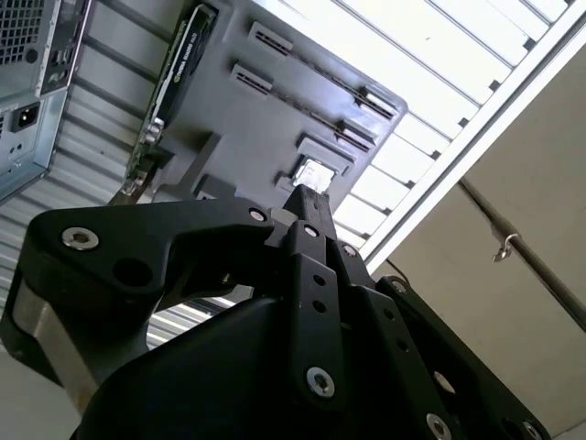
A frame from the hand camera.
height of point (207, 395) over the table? 314 mm
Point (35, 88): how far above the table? 58 mm
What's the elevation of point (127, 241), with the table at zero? 288 mm
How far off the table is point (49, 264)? 300 mm
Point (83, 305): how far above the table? 302 mm
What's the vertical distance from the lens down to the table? 349 mm
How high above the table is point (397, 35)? 0 mm
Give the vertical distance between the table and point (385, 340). 294 mm
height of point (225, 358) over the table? 306 mm
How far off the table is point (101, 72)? 0 mm
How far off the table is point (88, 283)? 302 mm
